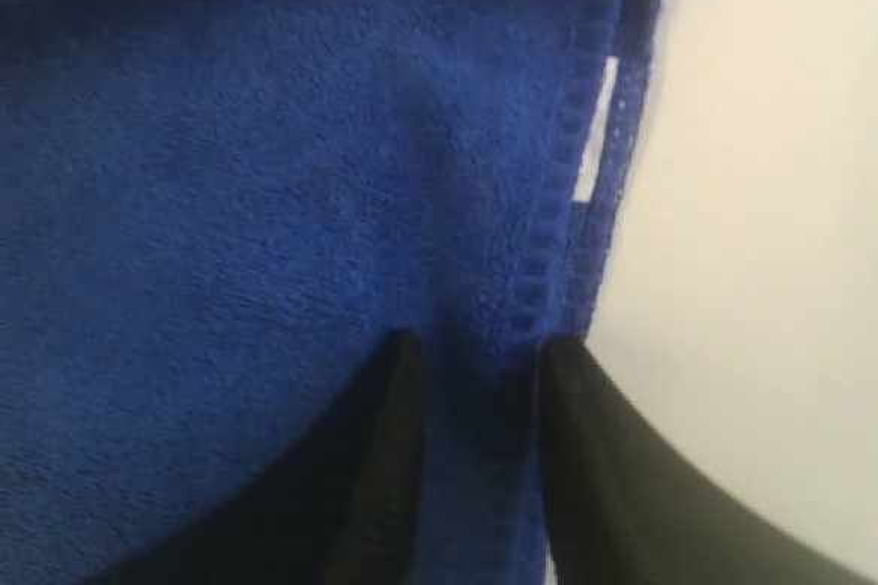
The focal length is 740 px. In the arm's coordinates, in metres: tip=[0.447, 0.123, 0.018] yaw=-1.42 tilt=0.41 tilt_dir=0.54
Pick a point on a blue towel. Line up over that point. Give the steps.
Blue towel: at (298, 87)
Where the gripper would land: (481, 377)
Gap right in the image ≈ -0.034 m
Gap up in the image ≈ 0.050 m
Image right, in the arm's axes = (cos(yaw), sin(yaw)) = (cos(-1.42), sin(-1.42)) = (0.150, -0.989)
Image up, in the arm's axes = (-sin(yaw), cos(yaw)) = (0.989, 0.150)
Move = gap right × image right + gap up × image up = -0.034 × (0.150, -0.989) + 0.050 × (0.989, 0.150) = (0.044, 0.041) m
Target = tip + move = (0.447, 0.123) + (0.044, 0.041) = (0.491, 0.164) m
Length of the move = √(0.044² + 0.041²) = 0.060 m
Lined up to begin with (within 0.02 m)? 0.060 ≥ 0.02, so no
